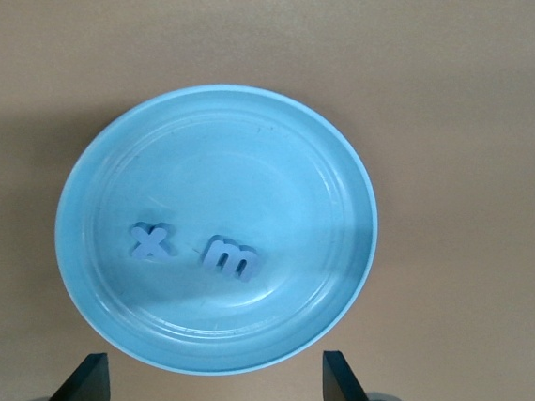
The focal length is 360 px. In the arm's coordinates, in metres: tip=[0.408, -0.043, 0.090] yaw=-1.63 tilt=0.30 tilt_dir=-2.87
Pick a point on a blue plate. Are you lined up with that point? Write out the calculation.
Blue plate: pixel (217, 216)
Where the gripper would land: (208, 262)
Offset right in the image ≈ 0.007 m
Offset up in the image ≈ 0.033 m
Image right, in the arm's axes = (cos(yaw), sin(yaw)) = (cos(-1.63), sin(-1.63)) = (-0.059, -0.998)
Image up, in the arm's axes = (-sin(yaw), cos(yaw)) = (0.998, -0.059)
Move = offset right × image right + offset up × image up = 0.007 × (-0.059, -0.998) + 0.033 × (0.998, -0.059) = (0.033, -0.009) m
Goal = tip + move = (0.408, -0.043) + (0.033, -0.009) = (0.441, -0.052) m
Distance to move = √(0.033² + (-0.009)²) = 0.034 m
Lined up (within 0.02 m)? 0.034 ≥ 0.02, so no
